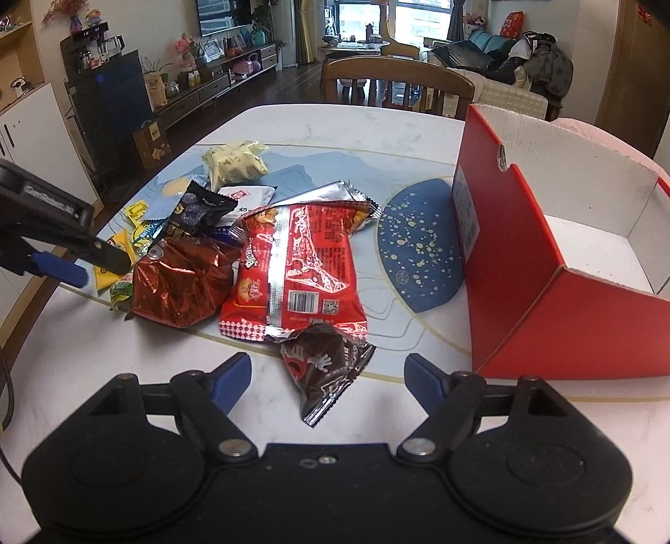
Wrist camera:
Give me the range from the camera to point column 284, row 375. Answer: Roughly 191 mm.
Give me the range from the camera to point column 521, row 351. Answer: Roughly 150 mm.
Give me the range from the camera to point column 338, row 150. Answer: Roughly 377 mm.
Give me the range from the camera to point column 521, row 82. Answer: Roughly 1322 mm.
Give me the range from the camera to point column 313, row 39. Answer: Roughly 3570 mm.
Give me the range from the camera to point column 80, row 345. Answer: Roughly 201 mm.
